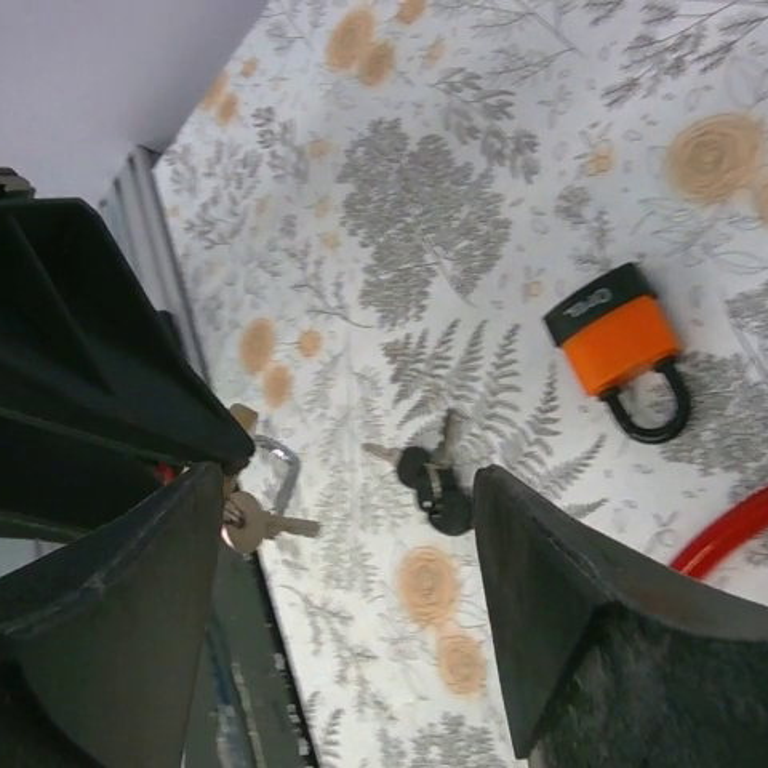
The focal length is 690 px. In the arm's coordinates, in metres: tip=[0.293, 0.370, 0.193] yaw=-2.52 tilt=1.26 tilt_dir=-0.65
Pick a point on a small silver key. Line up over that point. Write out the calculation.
Small silver key: pixel (253, 527)
Going straight down, the gripper lands at: (665, 521)
Error right in the image ~ -0.042 m
Error up in the image ~ -0.008 m
Image right, in the arm's axes = (cos(yaw), sin(yaw)) = (cos(-2.52), sin(-2.52)) = (-0.813, -0.582)
Image up, in the arm's axes = (-sin(yaw), cos(yaw)) = (0.582, -0.813)
Move = error right * image right + error up * image up = -0.042 * (-0.813, -0.582) + (-0.008) * (0.582, -0.813) = (0.029, 0.031) m
New position = tip + move = (0.293, 0.370) + (0.029, 0.031) = (0.322, 0.401) m
Length of the move = sqrt(0.029**2 + 0.031**2) = 0.042 m
Lined up before the move (within 0.02 m)? 0.042 >= 0.02, so no
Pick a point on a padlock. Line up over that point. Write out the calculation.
Padlock: pixel (612, 332)
Going straight down, the gripper lands at: (665, 521)
Error right in the image ~ -0.004 m
Error up in the image ~ 0.077 m
Image right, in the arm's axes = (cos(yaw), sin(yaw)) = (cos(-2.52), sin(-2.52)) = (-0.813, -0.582)
Image up, in the arm's axes = (-sin(yaw), cos(yaw)) = (0.582, -0.813)
Move = error right * image right + error up * image up = -0.004 * (-0.813, -0.582) + 0.077 * (0.582, -0.813) = (0.048, -0.060) m
New position = tip + move = (0.293, 0.370) + (0.048, -0.060) = (0.341, 0.310) m
Length of the move = sqrt(0.048**2 + (-0.060)**2) = 0.077 m
Lined up before the move (within 0.02 m)? 0.077 >= 0.02, so no
